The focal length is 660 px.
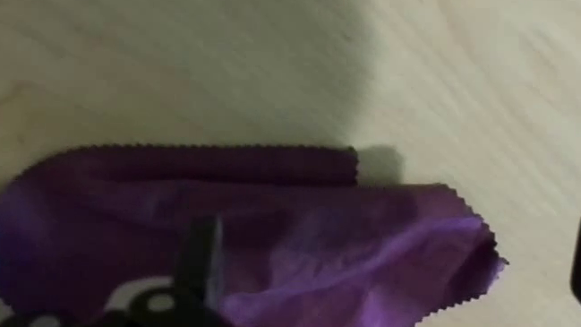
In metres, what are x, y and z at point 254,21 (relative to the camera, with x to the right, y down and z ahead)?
(-0.012, -0.046, 0.214)

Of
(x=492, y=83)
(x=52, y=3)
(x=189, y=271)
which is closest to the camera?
(x=189, y=271)

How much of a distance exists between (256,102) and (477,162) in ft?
0.277

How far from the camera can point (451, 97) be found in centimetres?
23.0

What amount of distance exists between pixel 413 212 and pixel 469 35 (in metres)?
0.066

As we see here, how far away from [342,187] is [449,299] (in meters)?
0.072

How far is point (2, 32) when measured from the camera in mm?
210

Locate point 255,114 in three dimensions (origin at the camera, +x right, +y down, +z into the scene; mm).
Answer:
(-12, -17, 229)

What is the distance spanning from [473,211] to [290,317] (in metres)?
0.084

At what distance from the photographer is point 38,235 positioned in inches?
9.48

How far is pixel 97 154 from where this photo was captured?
0.757 ft

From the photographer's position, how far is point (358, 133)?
23.4 cm

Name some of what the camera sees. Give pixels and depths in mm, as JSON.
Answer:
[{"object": "purple cloth", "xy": [319, 258], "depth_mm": 246}]

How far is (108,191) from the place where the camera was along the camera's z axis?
233 mm

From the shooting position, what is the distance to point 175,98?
224 millimetres

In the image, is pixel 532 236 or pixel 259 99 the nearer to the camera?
pixel 259 99

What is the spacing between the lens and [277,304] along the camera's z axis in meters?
0.262

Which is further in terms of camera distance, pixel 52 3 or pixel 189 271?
pixel 52 3
